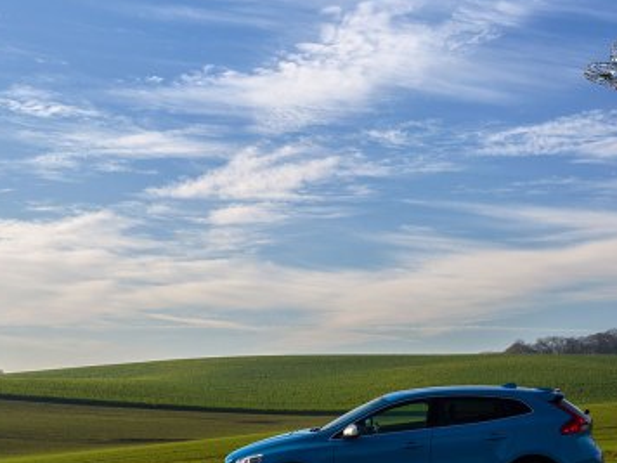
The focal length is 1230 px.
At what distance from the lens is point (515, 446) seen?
16439 millimetres

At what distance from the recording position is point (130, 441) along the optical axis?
74784mm

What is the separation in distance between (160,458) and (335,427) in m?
31.6

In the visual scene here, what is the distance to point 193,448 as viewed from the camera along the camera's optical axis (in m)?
53.9

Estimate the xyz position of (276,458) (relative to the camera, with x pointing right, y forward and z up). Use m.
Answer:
(-0.44, 16.50, -3.04)

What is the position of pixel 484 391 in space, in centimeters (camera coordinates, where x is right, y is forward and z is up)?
(236, 1687, -215)

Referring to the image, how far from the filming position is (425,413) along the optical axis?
54.4ft

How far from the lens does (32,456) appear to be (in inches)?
2451

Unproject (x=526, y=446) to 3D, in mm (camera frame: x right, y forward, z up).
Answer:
(2830, 16435, -2816)

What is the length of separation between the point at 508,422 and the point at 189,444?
42343 millimetres

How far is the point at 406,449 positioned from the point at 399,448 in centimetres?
9

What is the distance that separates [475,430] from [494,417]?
0.34 metres

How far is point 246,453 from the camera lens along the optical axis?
16835 mm

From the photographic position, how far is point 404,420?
54.2 feet

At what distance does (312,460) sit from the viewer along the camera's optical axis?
16.4 metres

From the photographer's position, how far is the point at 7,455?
6767 cm
